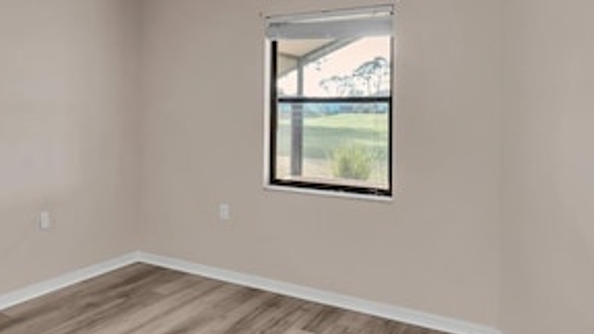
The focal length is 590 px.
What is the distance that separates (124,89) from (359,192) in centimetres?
194

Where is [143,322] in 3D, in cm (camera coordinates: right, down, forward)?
(-92, 92, 350)

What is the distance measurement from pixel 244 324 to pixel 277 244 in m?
0.79

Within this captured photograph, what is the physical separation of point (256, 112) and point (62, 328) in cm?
196

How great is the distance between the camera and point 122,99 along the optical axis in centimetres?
448

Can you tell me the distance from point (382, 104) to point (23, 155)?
93.1 inches

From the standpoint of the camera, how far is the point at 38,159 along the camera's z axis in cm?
371

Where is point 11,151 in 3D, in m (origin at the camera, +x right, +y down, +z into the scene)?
(-1.82, -0.08, 3.49)

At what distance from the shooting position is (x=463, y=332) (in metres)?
3.79

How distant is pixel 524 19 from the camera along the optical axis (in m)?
3.37

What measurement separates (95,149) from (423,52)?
92.6 inches

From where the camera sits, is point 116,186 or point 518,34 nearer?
point 518,34

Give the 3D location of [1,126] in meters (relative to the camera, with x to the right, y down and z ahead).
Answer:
(-1.85, -0.24, 3.39)

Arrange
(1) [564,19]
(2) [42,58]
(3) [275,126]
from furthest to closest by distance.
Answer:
(3) [275,126]
(2) [42,58]
(1) [564,19]

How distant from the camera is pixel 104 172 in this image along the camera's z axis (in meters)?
4.34

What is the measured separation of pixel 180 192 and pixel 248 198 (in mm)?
593

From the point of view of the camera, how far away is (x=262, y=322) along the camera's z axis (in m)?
3.69

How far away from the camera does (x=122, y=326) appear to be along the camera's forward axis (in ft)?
11.2

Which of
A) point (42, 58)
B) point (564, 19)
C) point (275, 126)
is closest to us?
point (564, 19)

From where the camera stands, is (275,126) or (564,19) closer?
(564,19)

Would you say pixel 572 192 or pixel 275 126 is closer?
pixel 572 192

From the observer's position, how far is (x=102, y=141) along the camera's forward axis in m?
4.30

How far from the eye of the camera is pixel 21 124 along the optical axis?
3.55m
